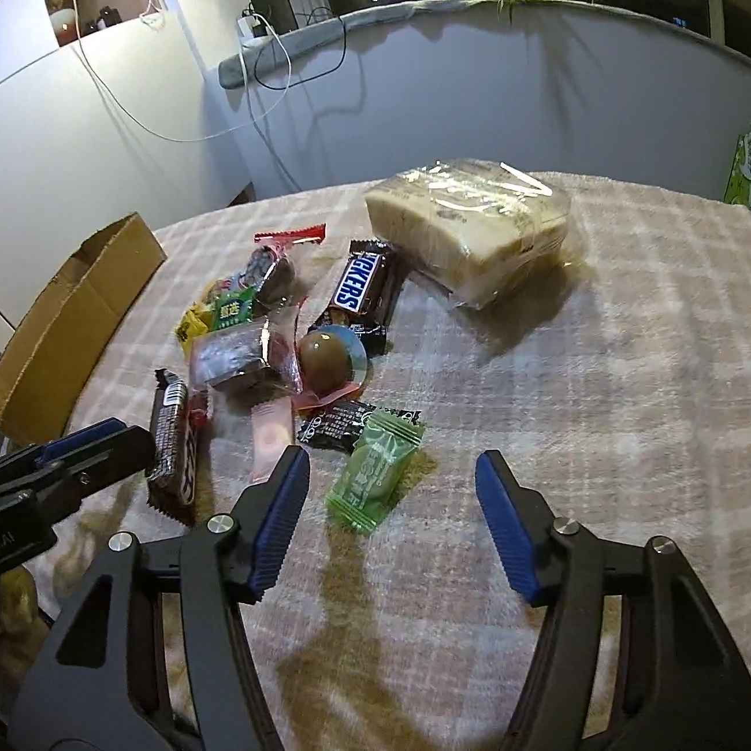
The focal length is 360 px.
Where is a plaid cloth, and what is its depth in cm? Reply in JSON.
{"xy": [664, 387], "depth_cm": 13.0}
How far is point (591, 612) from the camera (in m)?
0.045
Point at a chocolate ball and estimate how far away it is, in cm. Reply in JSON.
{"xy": [327, 368], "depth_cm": 15.9}
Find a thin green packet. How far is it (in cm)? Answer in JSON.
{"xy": [359, 499], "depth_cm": 12.9}
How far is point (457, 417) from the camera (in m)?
0.150
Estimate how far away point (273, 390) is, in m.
0.178
